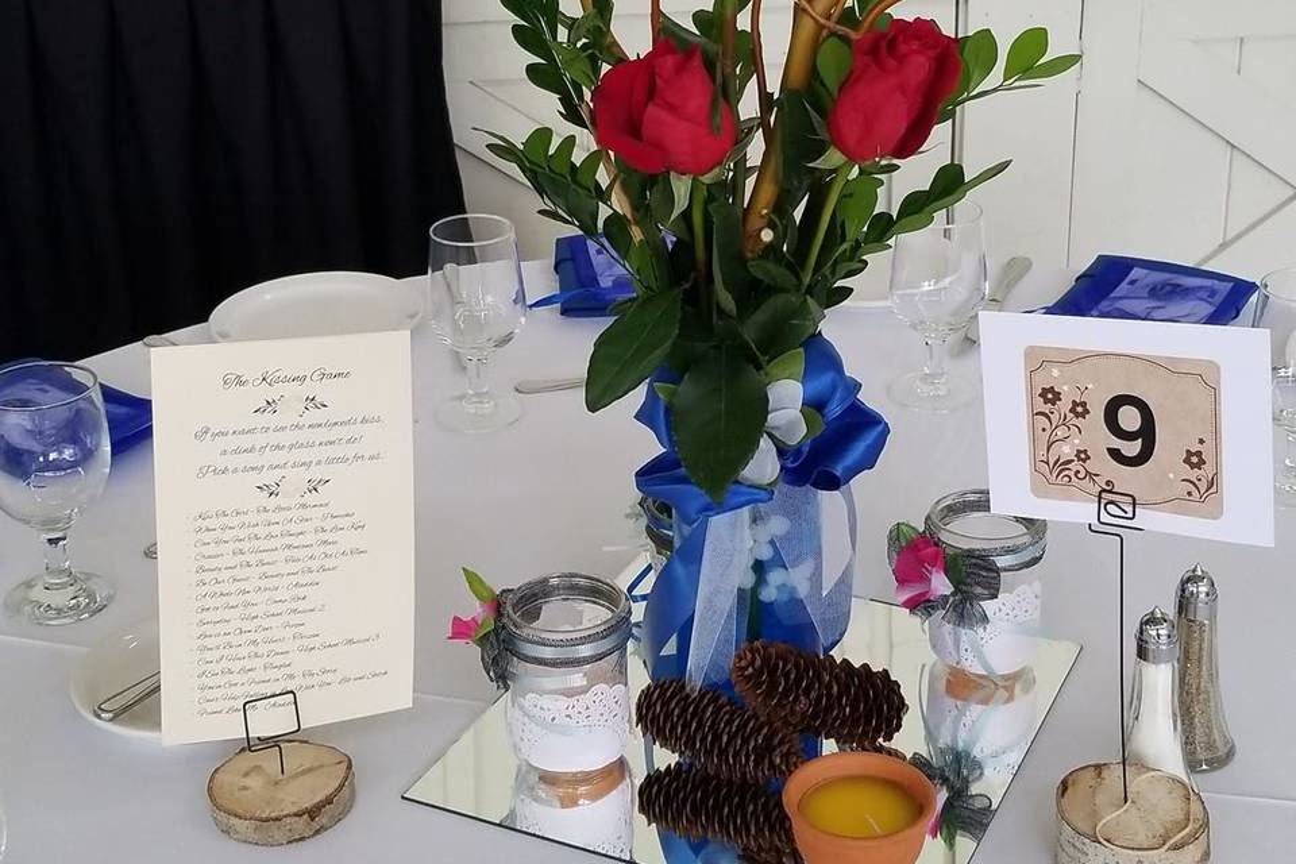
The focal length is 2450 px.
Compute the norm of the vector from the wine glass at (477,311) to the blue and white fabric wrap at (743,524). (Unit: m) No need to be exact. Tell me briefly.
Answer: Straight line: 0.5 m.
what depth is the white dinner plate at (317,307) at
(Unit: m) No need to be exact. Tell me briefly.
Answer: 2.0 m or so.
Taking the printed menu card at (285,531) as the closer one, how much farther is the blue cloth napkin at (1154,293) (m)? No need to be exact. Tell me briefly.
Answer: 0.5 m behind.
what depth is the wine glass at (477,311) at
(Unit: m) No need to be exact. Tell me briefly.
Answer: I'd say 1.8 m.
